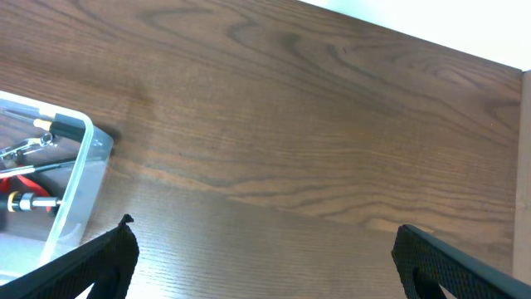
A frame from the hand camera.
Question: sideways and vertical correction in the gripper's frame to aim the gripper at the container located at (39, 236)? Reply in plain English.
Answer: The gripper should go 303 mm left and 186 mm down.

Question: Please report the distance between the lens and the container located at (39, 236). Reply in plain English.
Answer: The depth is 359 mm.

